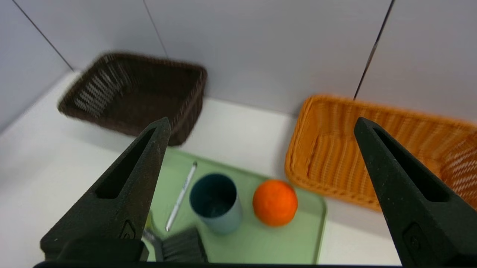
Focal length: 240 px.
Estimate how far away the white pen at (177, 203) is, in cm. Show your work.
Actual span ≈ 14.2 cm
Opposite edges: (166, 230), (196, 161)
Span in pixels = √((196 − 166)² + (230 − 161)²) = 75 px
Distance from the camera = focal length × actual span ÷ span in pixels = 240 × 14.2 ÷ 75 = 45.4 cm
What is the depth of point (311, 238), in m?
0.401
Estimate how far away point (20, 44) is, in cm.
61.8
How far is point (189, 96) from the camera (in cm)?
47.6
